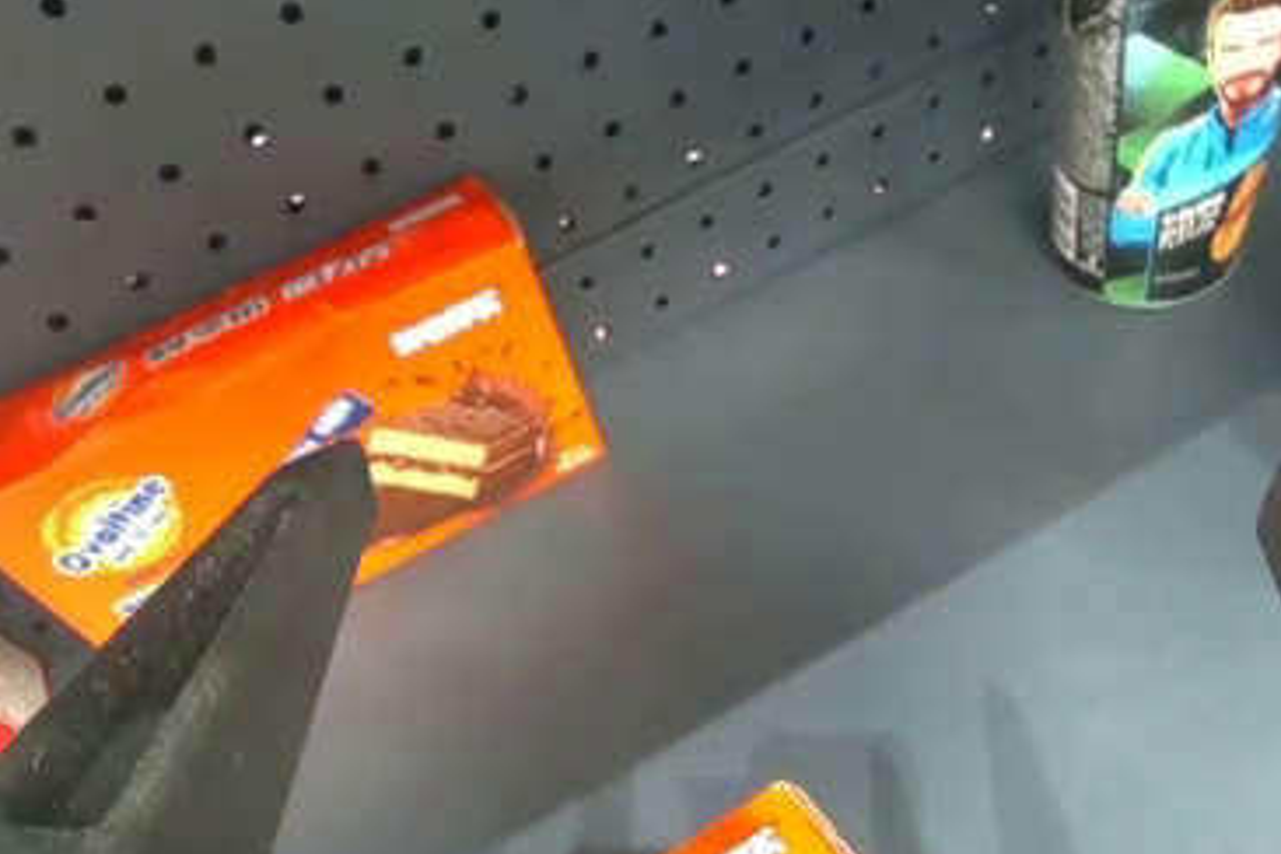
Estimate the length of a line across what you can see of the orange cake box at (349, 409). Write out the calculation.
Physical span ≈ 17.6 cm
Endpoints: (5, 573), (552, 314)
Apparent span = √((552 - 5)² + (573 - 314)²) = 605 px
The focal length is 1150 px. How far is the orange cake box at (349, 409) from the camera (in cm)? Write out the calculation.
Depth = focal length × physical span / apparent span = 1150 × 17.6 / 605 = 33.5 cm
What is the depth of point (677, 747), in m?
0.35
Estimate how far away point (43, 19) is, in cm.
27.4
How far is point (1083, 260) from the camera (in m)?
0.41
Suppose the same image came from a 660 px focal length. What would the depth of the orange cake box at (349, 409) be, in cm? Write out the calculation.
Depth = focal length × physical span / apparent span = 660 × 17.6 / 605 = 19.2 cm
